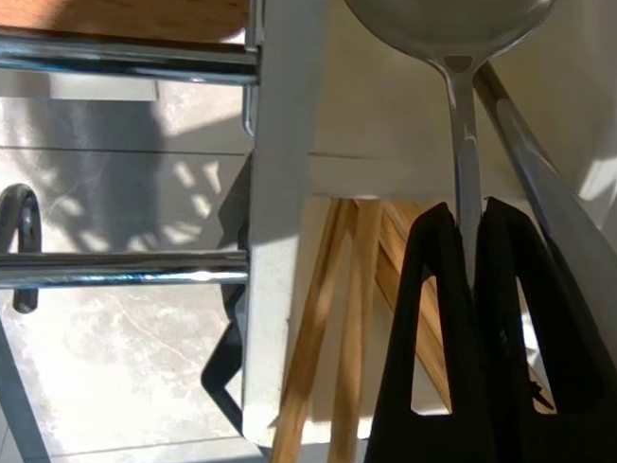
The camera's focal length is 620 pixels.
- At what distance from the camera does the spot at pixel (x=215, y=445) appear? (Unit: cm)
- Approximately 118.0 centimeters.
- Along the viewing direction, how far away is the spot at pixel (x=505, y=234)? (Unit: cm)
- Approximately 11.0 centimeters.
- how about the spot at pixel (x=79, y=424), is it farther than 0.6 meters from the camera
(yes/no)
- Yes.
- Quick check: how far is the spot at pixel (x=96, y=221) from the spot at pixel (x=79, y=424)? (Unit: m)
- Approximately 0.437 meters.
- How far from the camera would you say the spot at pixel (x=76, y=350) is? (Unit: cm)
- Approximately 99.2 centimeters.
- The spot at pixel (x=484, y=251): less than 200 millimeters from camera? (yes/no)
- Yes.
